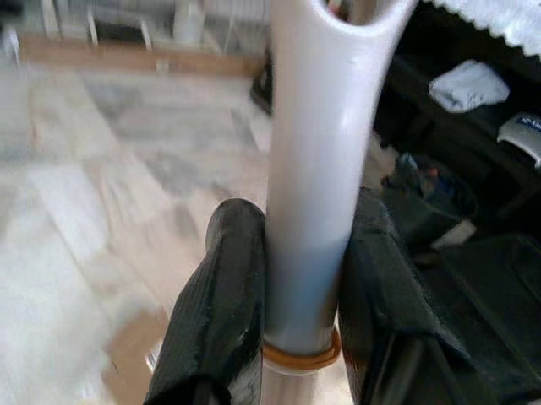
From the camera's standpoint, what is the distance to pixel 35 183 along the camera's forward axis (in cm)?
90.1

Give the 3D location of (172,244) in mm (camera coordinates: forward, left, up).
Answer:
(908, 275, -112)

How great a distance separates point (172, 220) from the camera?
0.958m

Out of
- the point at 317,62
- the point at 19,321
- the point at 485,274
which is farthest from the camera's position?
the point at 485,274

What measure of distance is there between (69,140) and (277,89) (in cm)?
117.0

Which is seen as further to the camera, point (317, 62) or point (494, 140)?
point (494, 140)

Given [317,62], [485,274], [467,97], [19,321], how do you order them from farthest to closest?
[467,97] > [485,274] > [19,321] > [317,62]

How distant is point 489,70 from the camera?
109.0 centimetres

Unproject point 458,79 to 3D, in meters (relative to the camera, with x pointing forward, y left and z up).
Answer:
(1.059, -0.574, 0.385)

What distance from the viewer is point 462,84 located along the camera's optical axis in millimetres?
1047

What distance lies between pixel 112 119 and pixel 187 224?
0.511 m

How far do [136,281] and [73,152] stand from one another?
0.476 meters

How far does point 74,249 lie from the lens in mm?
822

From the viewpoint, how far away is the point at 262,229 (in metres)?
0.084

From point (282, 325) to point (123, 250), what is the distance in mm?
869

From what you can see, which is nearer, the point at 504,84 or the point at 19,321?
the point at 19,321

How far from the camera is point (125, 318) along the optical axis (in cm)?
75.2

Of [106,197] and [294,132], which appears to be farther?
[106,197]

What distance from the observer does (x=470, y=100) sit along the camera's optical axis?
1.030 metres

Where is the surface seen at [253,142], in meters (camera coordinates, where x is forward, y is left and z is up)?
(1.337, 0.085, 0.237)

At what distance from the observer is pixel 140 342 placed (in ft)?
2.084

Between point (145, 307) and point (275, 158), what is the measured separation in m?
0.811

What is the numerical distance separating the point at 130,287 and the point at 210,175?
45.9cm
